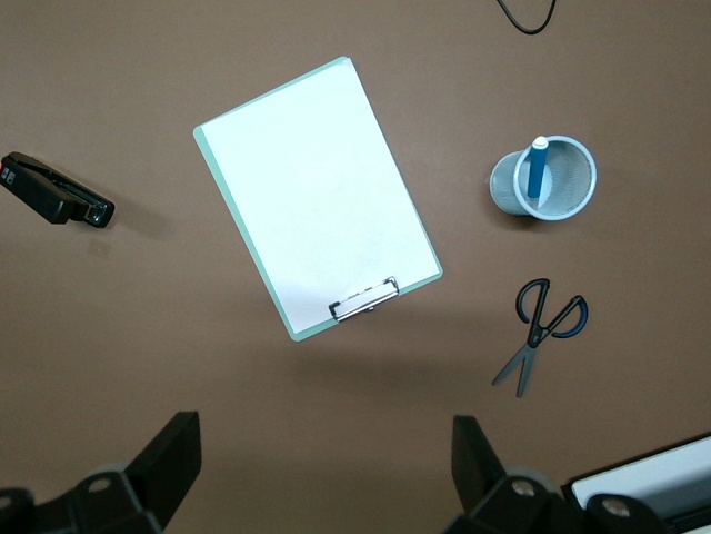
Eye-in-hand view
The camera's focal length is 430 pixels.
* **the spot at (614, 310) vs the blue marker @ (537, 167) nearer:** The blue marker @ (537, 167).
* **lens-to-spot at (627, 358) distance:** 22.6 in.
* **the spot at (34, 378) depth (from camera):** 23.3 in.
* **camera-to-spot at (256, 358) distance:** 23.0 in.
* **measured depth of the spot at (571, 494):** 22.9 in.
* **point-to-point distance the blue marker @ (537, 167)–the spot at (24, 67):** 25.4 in.
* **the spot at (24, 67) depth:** 21.6 in.
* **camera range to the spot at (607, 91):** 21.2 in.
